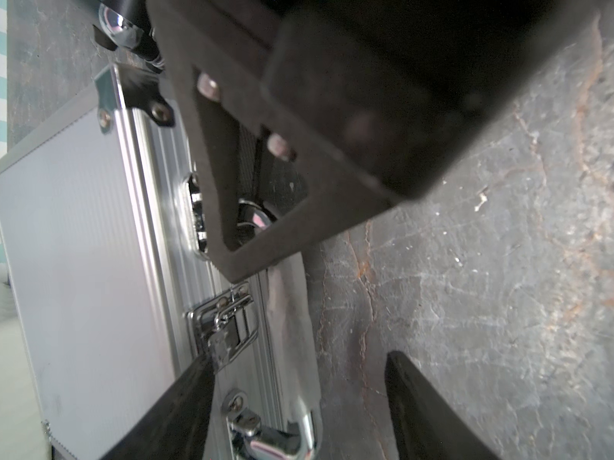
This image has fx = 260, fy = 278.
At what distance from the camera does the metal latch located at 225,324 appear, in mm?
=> Approximately 110 millimeters.
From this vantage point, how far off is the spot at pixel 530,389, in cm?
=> Roughly 11.9 centimeters.
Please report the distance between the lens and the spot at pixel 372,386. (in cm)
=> It's about 14.9 centimeters away.
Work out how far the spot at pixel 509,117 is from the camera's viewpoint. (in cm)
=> 11.6 centimeters or so.
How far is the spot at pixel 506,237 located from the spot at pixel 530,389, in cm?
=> Around 6.4 centimeters.
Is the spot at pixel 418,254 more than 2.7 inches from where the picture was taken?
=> Yes.
